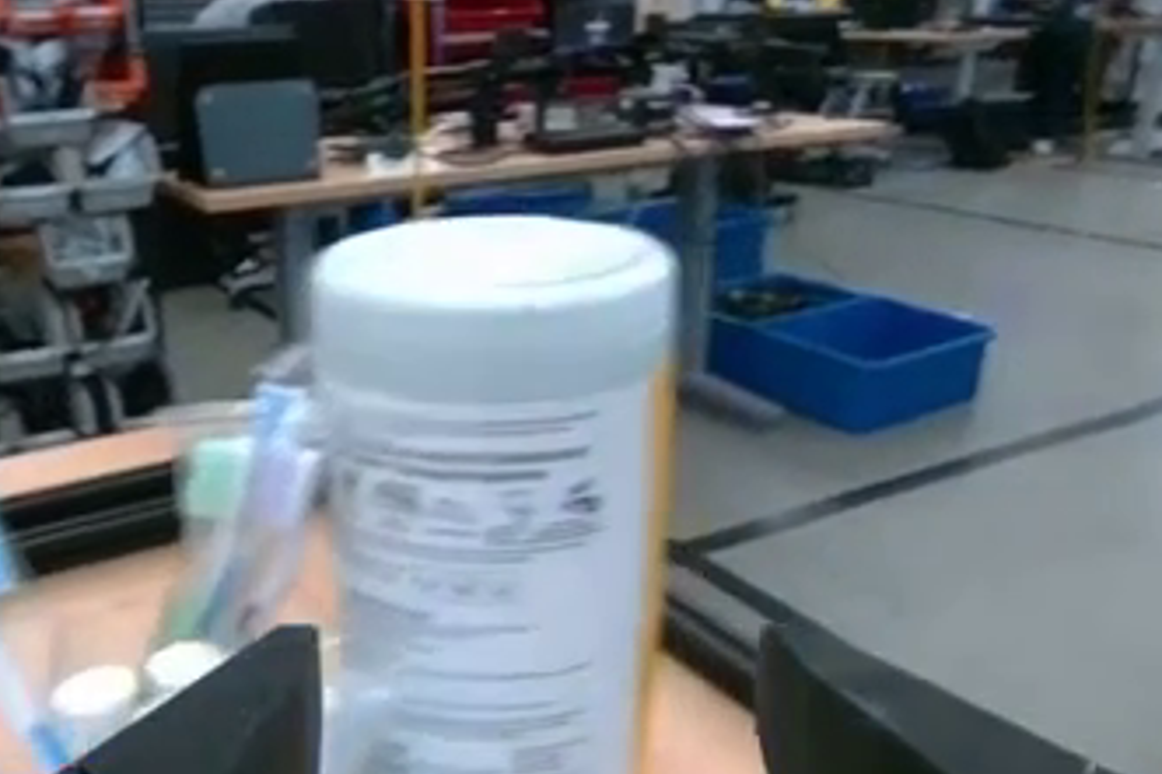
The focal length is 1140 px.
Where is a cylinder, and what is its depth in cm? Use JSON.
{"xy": [488, 323], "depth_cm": 28.5}
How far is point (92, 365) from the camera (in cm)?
218.7
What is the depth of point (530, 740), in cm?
33.5
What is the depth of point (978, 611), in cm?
215.8
